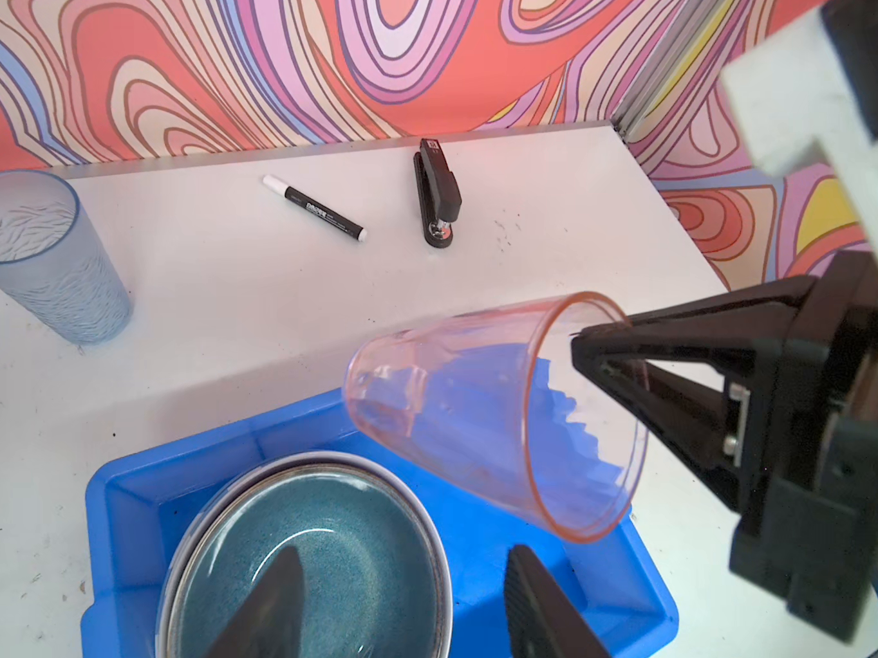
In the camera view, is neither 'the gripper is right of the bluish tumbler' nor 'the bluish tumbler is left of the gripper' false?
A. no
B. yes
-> B
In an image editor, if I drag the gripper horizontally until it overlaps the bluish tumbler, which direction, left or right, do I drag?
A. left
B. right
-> A
